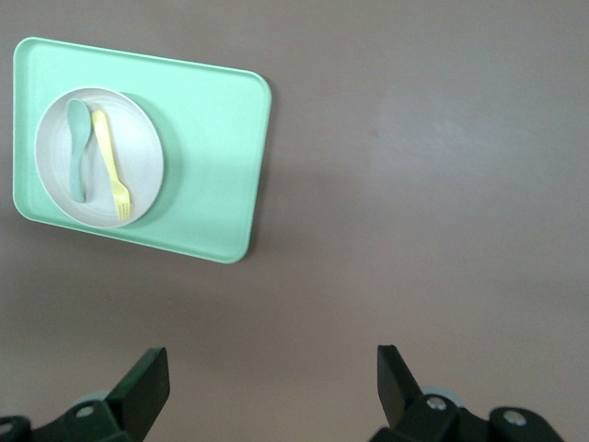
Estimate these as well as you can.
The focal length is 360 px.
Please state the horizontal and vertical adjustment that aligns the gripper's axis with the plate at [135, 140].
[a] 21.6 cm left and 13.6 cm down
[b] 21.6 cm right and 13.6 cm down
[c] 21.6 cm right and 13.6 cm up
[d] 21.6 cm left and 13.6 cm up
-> d
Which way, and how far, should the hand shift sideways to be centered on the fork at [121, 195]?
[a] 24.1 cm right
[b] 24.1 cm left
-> b
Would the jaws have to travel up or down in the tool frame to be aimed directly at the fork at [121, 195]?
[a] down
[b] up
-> b
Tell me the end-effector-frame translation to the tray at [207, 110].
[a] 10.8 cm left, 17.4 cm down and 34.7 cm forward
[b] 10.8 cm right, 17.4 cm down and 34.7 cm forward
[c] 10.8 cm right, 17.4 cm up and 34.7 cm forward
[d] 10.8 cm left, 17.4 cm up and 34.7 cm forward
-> d
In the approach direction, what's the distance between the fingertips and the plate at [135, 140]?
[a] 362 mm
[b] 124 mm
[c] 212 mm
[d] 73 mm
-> a
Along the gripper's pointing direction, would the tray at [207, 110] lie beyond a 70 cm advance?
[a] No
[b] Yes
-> a
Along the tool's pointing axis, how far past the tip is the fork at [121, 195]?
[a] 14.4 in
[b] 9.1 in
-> a
